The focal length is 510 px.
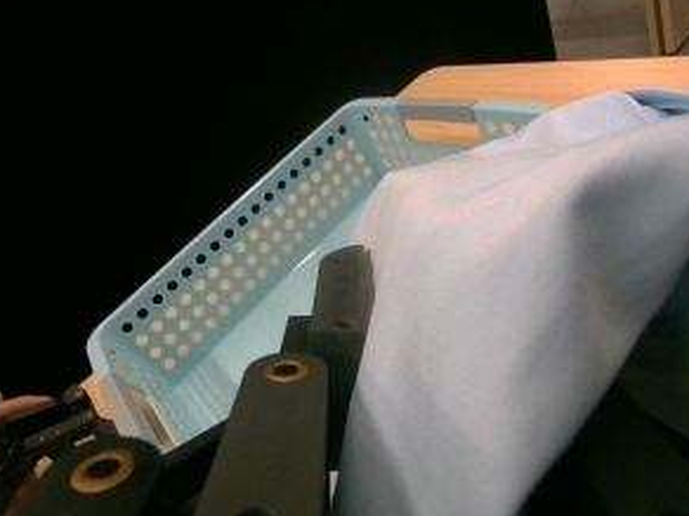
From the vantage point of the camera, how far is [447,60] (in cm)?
155.7

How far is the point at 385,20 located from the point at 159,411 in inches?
55.92

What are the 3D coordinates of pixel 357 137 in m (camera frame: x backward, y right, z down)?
(-0.460, 0.012, -0.108)

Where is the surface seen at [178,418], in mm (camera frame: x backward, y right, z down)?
(-348, -112, 108)

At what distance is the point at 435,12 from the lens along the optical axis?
148.3 centimetres

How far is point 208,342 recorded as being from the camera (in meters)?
0.42

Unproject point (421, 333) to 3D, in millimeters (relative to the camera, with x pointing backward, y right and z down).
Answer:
(-70, 10, 10)

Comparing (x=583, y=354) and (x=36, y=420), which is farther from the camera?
(x=36, y=420)

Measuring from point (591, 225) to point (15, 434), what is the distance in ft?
1.36

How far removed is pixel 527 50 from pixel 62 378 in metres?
1.53

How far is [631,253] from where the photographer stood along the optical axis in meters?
0.06

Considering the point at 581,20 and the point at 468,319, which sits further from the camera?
the point at 581,20

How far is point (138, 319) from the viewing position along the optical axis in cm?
39.1

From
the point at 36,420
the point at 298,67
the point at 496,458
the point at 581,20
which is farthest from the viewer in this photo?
the point at 581,20

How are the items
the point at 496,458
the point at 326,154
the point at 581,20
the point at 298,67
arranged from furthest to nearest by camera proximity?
the point at 581,20 > the point at 298,67 > the point at 326,154 > the point at 496,458

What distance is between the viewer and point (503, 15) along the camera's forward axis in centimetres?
141.9

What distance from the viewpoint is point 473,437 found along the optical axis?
6.1 centimetres

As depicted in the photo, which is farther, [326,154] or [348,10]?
[348,10]

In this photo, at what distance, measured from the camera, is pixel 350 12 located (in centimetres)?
142.4

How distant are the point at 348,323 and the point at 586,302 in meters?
0.04

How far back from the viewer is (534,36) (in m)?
1.43

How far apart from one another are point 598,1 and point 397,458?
96.40 inches

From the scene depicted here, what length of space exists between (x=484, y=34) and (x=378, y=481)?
1604 millimetres
